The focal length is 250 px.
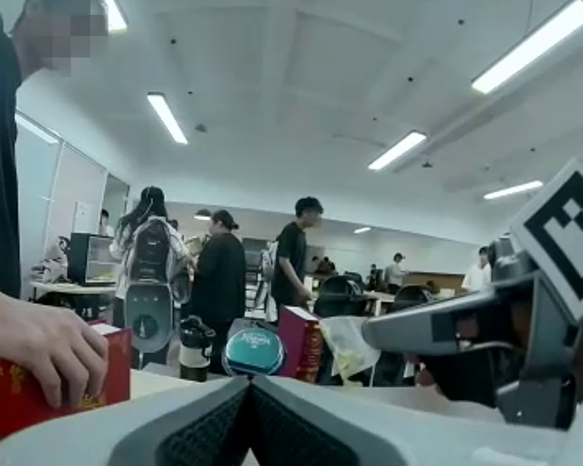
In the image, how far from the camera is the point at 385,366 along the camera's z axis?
1517 millimetres

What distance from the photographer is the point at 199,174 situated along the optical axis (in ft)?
15.722

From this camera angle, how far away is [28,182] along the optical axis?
1.773 metres

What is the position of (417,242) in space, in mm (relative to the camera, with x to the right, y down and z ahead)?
(2982, 177, 5683)

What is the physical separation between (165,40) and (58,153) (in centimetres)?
195.2

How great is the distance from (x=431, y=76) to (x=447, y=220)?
3.705 meters

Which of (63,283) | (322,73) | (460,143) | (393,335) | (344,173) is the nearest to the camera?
(393,335)

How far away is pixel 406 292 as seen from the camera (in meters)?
1.587

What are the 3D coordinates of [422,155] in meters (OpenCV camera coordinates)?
(2.534, -1.509, 4.566)

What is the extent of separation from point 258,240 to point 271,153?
1.832m

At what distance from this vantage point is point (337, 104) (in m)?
3.828

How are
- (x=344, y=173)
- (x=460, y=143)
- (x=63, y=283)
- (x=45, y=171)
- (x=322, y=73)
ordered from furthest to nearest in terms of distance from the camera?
(x=344, y=173) > (x=460, y=143) > (x=322, y=73) > (x=45, y=171) > (x=63, y=283)

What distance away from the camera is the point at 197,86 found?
3478mm

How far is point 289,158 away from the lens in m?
5.122

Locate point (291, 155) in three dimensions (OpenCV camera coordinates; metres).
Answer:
(0.019, -1.625, 5.128)

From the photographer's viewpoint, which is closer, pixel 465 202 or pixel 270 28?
pixel 270 28

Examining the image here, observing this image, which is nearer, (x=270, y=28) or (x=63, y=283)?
(x=63, y=283)

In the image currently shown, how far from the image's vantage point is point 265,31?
2550 millimetres

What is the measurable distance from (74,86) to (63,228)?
6.198 ft

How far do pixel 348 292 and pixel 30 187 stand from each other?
324.0cm

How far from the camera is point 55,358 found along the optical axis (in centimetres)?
14.1

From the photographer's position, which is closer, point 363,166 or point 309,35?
point 309,35

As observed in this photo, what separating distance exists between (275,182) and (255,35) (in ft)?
9.237
